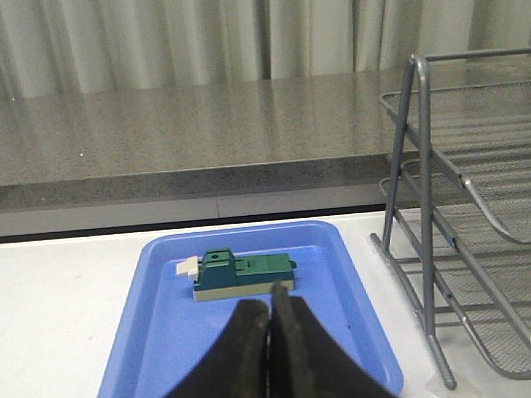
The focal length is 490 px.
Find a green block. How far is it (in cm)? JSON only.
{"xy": [242, 274], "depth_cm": 57.5}
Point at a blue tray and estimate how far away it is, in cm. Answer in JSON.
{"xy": [158, 369], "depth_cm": 48.5}
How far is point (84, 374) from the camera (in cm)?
49.5
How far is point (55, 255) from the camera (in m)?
0.714
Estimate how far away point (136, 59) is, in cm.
124.6
